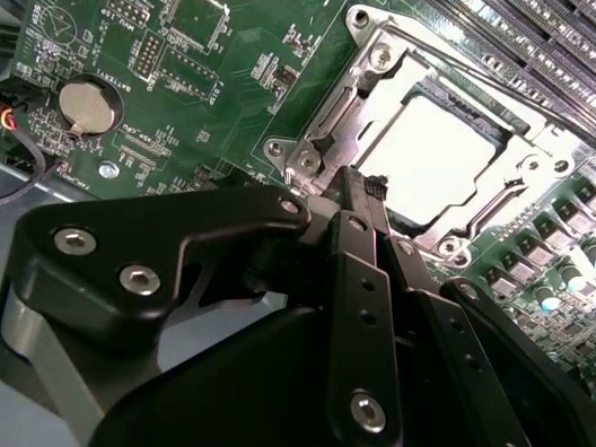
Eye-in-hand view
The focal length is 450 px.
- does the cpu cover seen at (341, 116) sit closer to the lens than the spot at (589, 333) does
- yes
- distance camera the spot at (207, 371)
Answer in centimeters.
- 7 cm from the camera.
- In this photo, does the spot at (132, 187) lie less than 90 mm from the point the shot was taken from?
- no
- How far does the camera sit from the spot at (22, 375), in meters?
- 0.08 m, roughly.
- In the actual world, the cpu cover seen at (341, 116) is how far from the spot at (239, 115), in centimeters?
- Close to 4 cm.
